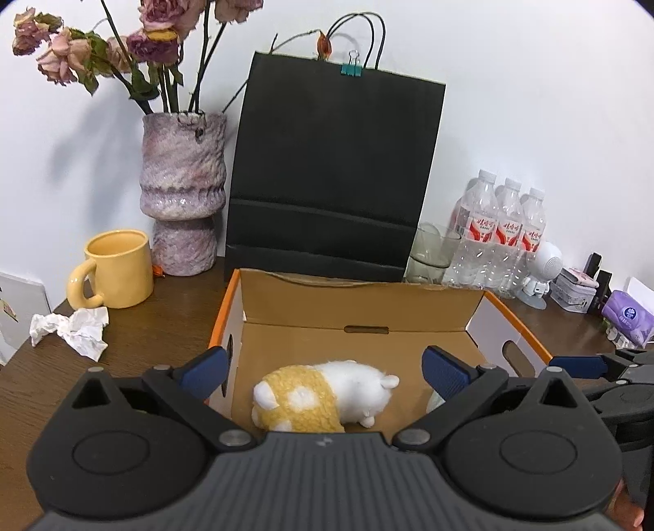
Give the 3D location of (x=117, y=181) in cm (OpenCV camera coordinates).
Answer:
(-39.5, -17.5, 46.0)

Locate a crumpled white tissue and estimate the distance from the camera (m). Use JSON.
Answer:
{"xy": [74, 331], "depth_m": 0.255}

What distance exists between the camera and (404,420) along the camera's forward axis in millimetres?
263

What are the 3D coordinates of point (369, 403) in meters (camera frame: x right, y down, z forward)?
(0.036, 0.106, 0.232)

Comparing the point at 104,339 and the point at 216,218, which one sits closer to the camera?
the point at 104,339

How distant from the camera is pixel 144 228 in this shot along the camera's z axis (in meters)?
0.500

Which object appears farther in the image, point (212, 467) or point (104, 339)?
point (104, 339)

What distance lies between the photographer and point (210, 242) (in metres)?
0.450

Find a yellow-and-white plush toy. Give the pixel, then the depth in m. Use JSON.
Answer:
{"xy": [319, 400], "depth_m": 0.207}

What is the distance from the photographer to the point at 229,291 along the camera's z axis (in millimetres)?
284

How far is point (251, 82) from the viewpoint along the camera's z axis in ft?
1.049

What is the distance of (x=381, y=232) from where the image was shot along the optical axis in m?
0.406

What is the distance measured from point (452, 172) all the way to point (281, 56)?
34.3cm

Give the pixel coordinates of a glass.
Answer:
(433,253)

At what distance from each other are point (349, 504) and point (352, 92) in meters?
0.400

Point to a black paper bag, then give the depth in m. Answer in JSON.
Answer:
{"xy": [335, 172], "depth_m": 0.376}

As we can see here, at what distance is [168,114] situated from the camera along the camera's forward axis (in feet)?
1.013

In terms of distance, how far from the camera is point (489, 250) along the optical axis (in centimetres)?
49.4

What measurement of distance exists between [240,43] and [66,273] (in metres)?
0.627

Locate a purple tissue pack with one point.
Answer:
(626, 317)

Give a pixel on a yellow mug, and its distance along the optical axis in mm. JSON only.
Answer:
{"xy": [119, 274], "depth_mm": 314}

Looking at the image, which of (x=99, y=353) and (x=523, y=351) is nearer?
(x=99, y=353)

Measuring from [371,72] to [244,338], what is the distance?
1.194 ft
